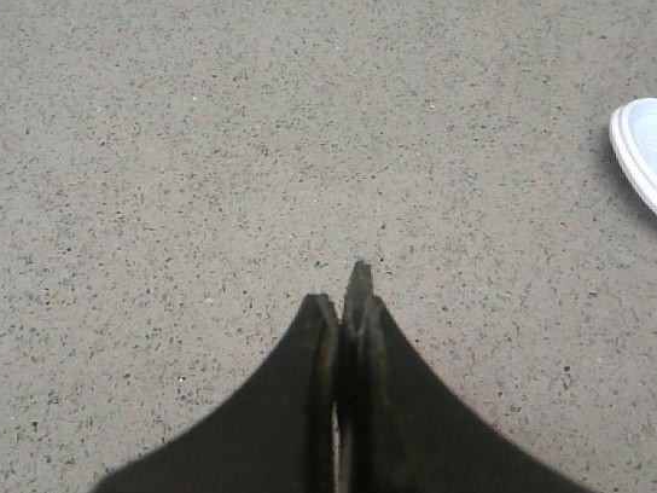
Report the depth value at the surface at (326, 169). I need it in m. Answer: approximately 0.338m
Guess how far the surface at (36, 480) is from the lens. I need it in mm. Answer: approximately 268mm
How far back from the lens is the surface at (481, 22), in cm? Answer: approximately 39.1cm
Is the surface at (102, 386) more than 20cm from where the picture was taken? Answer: yes
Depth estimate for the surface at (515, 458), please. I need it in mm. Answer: approximately 68mm
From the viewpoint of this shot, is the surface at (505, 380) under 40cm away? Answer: yes
